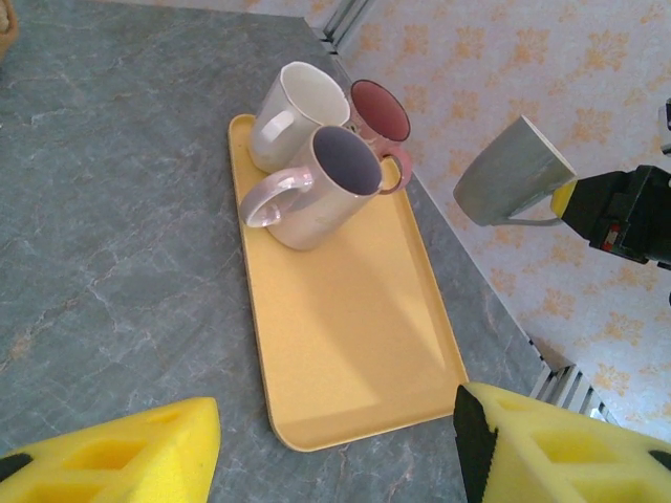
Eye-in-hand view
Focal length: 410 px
* **the single flat yellow plastic tray seen at (345, 334) horizontal side vs hand:** right
* **range to the single flat yellow plastic tray seen at (345, 334):** 447 mm
